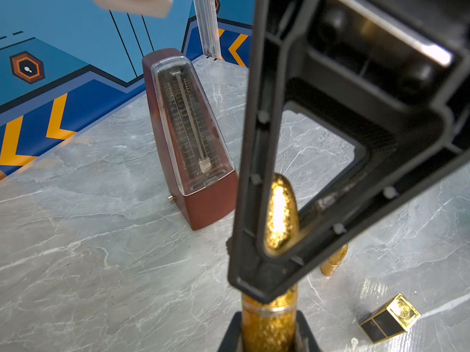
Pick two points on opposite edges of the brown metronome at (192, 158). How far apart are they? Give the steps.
Real size ≈ 20.6 cm
Opposite edges: (152, 53), (216, 220)
Apparent size = √((216 − 152)² + (220 − 53)²) = 179 px
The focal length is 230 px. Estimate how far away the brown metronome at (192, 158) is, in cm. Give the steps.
Distance from the camera = focal length × real size / apparent size = 230 × 20.6 / 179 = 26.5 cm
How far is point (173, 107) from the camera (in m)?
0.23
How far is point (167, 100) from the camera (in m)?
0.23
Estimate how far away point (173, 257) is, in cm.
31.0
